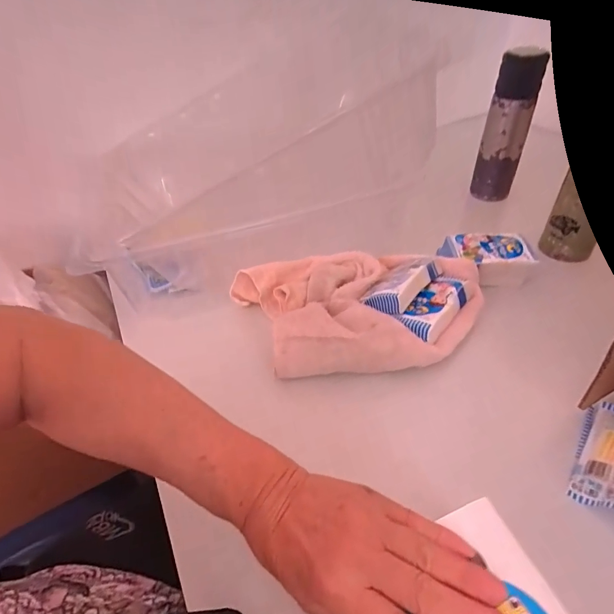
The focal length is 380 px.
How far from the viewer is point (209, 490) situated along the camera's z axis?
25.6cm

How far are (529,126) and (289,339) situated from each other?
21.08 inches

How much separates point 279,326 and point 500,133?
1.584 feet

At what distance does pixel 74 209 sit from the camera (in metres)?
0.628

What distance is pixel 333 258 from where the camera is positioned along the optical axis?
20.18 inches

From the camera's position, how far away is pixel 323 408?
45.9cm

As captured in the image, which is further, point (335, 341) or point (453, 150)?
point (453, 150)

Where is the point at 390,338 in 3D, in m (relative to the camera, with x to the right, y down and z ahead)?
(0.088, 0.033, 0.402)

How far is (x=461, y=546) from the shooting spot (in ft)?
0.778

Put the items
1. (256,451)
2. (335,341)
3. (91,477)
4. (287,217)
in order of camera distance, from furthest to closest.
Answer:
(91,477), (287,217), (335,341), (256,451)

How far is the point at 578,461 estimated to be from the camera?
1.123 ft

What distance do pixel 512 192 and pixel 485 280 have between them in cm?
28.6

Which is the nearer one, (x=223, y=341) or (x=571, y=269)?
(x=223, y=341)

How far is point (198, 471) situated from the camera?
25.8cm

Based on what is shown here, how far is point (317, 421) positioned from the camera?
457mm

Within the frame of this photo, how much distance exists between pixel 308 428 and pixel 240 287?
0.197 m

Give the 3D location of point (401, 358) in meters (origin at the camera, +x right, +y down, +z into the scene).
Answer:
(0.100, 0.054, 0.404)

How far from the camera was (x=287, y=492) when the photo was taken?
258mm

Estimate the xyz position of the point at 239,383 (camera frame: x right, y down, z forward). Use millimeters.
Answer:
(-91, 103, 512)

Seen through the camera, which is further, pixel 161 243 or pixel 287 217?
pixel 287 217

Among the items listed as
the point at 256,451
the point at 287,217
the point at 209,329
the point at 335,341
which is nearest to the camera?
the point at 256,451

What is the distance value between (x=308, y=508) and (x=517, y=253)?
423 mm

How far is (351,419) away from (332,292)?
156 mm
